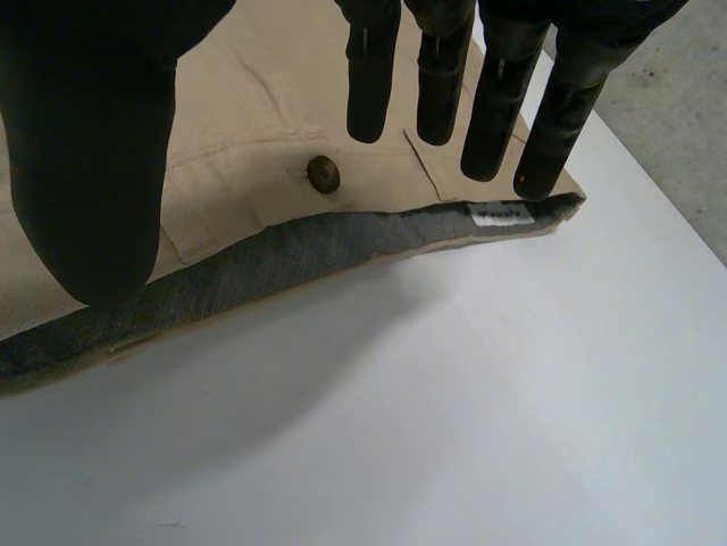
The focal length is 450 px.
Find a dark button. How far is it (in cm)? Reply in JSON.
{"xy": [324, 175], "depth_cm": 20.6}
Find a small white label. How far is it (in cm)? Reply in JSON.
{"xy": [495, 213], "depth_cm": 30.6}
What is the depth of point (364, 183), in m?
0.230
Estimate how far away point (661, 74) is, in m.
0.586
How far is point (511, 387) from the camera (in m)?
0.233
